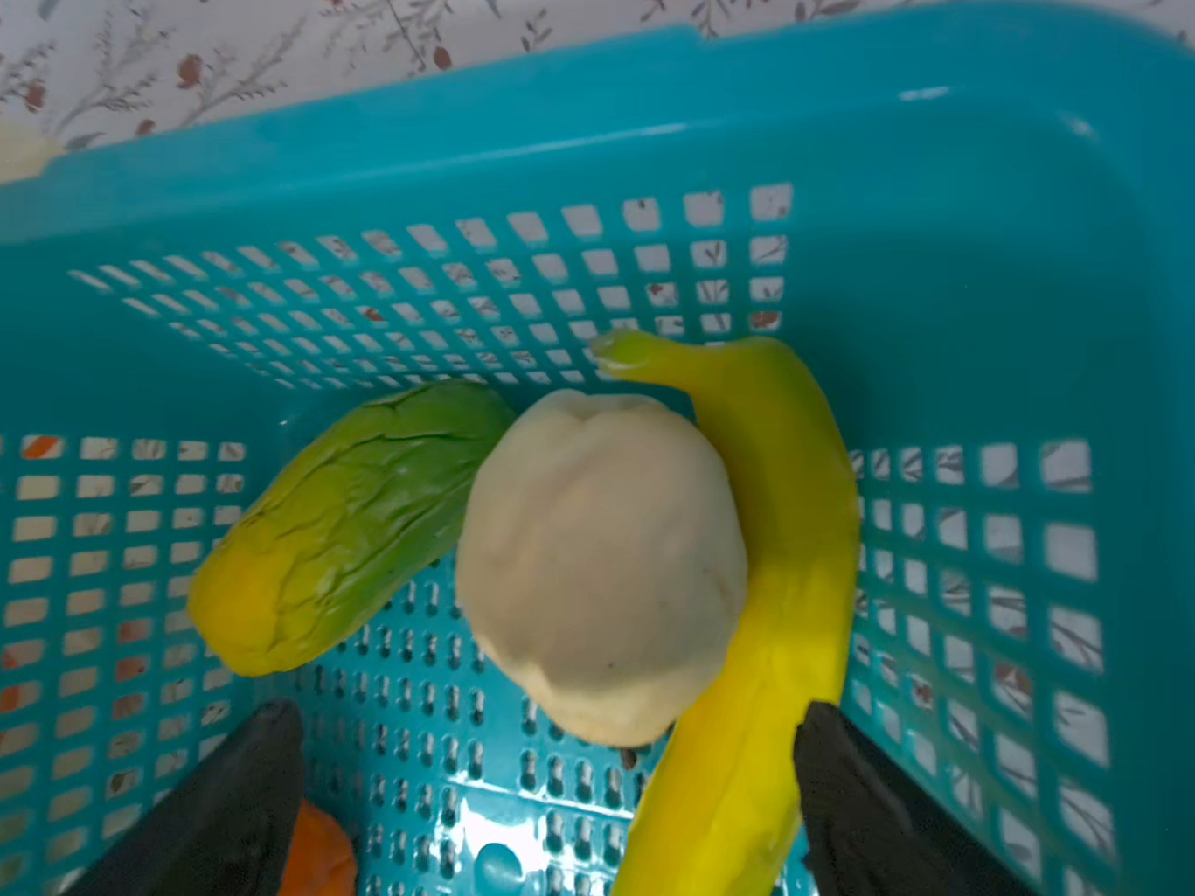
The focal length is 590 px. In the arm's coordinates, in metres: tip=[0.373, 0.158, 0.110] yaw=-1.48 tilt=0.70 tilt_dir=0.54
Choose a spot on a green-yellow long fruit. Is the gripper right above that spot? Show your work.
Green-yellow long fruit: pixel (716, 825)
Where the gripper would land: (585, 690)
Gap right in the image ≈ 0.021 m
Gap up in the image ≈ -0.033 m
Image right, in the arm's axes = (cos(yaw), sin(yaw)) = (cos(-1.48), sin(-1.48)) = (0.091, -0.996)
Image up, in the arm's axes = (-sin(yaw), cos(yaw)) = (0.996, 0.091)
Move = gap right × image right + gap up × image up = 0.021 × (0.091, -0.996) + (-0.033) × (0.996, 0.091) = (-0.031, -0.024) m
New position = tip + move = (0.373, 0.158) + (-0.031, -0.024) = (0.342, 0.134) m
Length of the move = √((-0.031)² + (-0.024)²) = 0.039 m
Lined up (within 0.02 m)? 0.039 ≥ 0.02, so no
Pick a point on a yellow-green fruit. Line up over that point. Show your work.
Yellow-green fruit: pixel (355, 516)
Where the gripper would land: (585, 690)
Gap right in the image ≈ -0.072 m
Gap up in the image ≈ 0.032 m
Image right, in the arm's axes = (cos(yaw), sin(yaw)) = (cos(-1.48), sin(-1.48)) = (0.091, -0.996)
Image up, in the arm's axes = (-sin(yaw), cos(yaw)) = (0.996, 0.091)
Move = gap right × image right + gap up × image up = -0.072 × (0.091, -0.996) + 0.032 × (0.996, 0.091) = (0.025, 0.075) m
New position = tip + move = (0.373, 0.158) + (0.025, 0.075) = (0.398, 0.233) m
Length of the move = √(0.025² + 0.075²) = 0.079 m
Lined up to begin with (within 0.02 m)? 0.079 ≥ 0.02, so no
